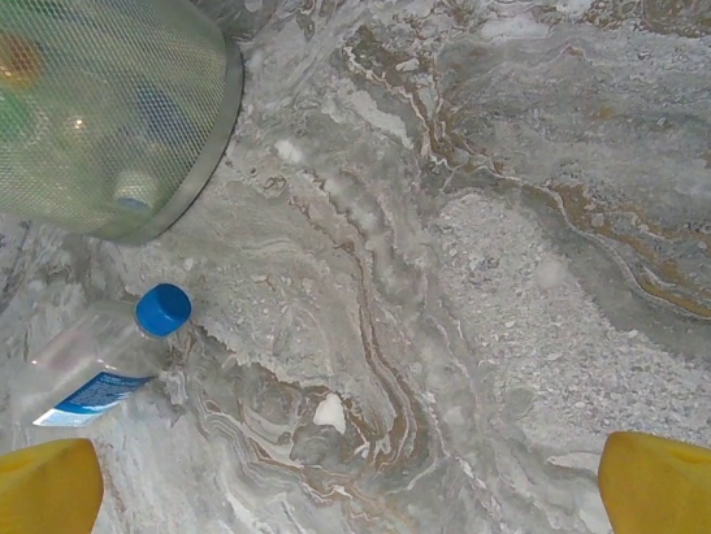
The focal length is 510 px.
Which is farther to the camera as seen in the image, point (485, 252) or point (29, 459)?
point (485, 252)

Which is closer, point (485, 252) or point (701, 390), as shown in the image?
point (701, 390)

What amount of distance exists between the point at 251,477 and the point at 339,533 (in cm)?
6.6

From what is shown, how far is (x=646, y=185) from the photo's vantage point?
201 millimetres

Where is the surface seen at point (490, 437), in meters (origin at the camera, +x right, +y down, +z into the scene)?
(0.055, 0.070, 0.208)

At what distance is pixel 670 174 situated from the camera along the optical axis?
0.647ft

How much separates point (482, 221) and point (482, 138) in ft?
0.15

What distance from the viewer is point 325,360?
271mm

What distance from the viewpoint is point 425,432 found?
22.6 centimetres

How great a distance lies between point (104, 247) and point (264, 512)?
0.31 m

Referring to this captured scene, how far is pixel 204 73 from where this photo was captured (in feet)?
1.23

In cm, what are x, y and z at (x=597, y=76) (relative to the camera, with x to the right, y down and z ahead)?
(10.8, -8.5, 22.8)

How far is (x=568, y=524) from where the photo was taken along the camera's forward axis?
182 mm

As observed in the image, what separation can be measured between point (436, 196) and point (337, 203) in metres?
0.07

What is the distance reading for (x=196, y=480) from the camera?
30.3 cm

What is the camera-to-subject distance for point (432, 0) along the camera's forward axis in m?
0.31

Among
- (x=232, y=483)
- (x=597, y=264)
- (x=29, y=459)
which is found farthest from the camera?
(x=232, y=483)

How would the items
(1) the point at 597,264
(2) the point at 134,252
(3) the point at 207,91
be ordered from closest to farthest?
1. (1) the point at 597,264
2. (3) the point at 207,91
3. (2) the point at 134,252

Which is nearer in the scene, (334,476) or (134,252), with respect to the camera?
(334,476)

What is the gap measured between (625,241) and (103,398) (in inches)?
12.99

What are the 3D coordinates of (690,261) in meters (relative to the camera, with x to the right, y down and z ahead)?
(0.121, -0.002, 0.184)

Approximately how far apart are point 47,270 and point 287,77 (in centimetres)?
35.4

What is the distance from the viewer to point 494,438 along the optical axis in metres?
0.21
